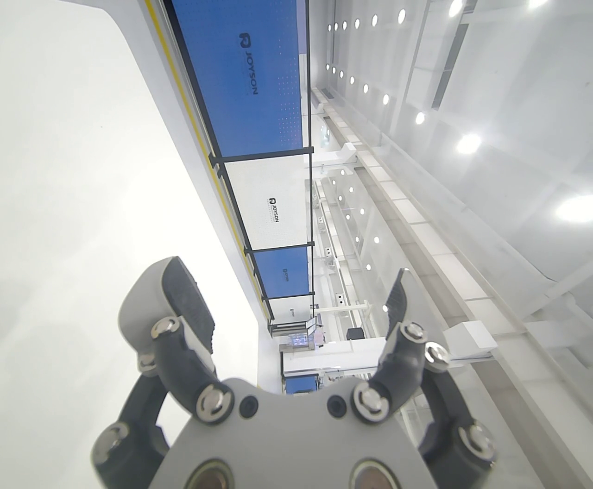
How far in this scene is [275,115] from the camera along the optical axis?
142.4cm

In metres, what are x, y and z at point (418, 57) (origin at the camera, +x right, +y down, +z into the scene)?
(2.191, -3.246, 3.523)

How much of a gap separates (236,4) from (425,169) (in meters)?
4.093

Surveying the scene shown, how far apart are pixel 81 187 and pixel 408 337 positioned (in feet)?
0.909

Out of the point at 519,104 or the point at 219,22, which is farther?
the point at 519,104

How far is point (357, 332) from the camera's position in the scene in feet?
11.083

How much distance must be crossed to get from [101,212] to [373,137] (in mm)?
6004

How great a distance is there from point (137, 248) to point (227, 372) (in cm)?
44.1

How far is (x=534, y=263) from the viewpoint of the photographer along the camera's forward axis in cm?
266.4

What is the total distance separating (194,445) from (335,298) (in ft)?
15.078

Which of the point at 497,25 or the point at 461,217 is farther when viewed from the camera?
the point at 461,217

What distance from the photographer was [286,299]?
8.930 feet

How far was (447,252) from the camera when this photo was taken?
3.580 meters

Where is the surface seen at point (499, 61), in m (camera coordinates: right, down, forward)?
(2.533, -2.259, 2.502)

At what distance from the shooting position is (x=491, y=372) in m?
2.754

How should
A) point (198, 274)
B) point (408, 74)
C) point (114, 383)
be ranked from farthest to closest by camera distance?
point (408, 74)
point (198, 274)
point (114, 383)

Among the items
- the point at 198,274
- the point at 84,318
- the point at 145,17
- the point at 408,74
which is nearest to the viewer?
the point at 84,318

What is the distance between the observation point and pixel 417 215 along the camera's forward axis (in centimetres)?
408.2

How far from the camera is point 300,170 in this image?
5.709ft

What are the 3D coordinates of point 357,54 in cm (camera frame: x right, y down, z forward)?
(165.7, -471.7, 504.7)

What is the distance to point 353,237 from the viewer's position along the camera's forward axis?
17.109 feet

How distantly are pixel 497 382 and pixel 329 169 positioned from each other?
4.115 m
